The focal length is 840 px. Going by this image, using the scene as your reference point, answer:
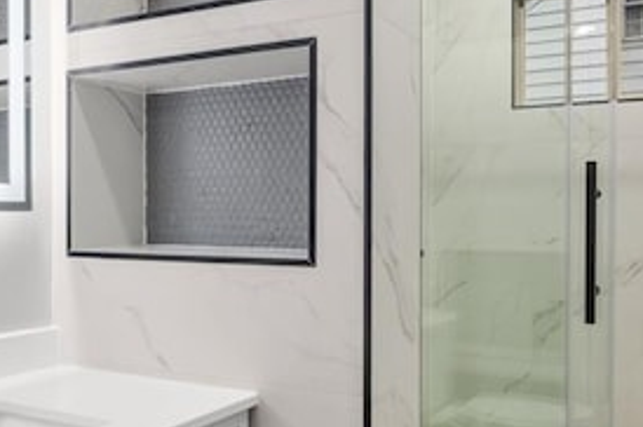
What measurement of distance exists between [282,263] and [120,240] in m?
0.54

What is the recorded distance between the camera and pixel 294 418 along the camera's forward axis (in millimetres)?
1510

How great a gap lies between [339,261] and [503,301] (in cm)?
160

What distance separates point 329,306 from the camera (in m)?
1.49

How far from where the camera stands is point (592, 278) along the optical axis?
108 inches

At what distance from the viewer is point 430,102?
3238mm

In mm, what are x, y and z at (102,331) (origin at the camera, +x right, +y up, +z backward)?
(-467, -252, -1747)

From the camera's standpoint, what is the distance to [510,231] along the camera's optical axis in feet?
9.64

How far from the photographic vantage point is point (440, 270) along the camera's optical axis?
3125mm

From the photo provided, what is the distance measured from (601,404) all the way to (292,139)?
160 cm

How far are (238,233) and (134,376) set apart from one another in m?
0.40

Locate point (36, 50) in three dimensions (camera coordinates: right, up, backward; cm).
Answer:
(-61, 34, -182)

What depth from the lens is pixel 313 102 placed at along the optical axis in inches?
60.0

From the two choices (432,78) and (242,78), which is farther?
(432,78)

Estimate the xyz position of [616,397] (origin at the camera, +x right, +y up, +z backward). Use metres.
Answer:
(1.19, -0.75, -3.38)

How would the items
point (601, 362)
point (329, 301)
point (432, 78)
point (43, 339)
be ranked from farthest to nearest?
point (432, 78) → point (601, 362) → point (43, 339) → point (329, 301)

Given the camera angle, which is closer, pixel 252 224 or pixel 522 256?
pixel 252 224

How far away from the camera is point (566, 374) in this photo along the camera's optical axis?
2.77m

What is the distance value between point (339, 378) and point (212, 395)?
0.80 feet

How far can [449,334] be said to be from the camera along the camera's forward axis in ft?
9.98

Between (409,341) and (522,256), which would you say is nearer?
(409,341)

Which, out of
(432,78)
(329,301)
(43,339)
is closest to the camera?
(329,301)

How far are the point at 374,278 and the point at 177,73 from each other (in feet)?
2.12
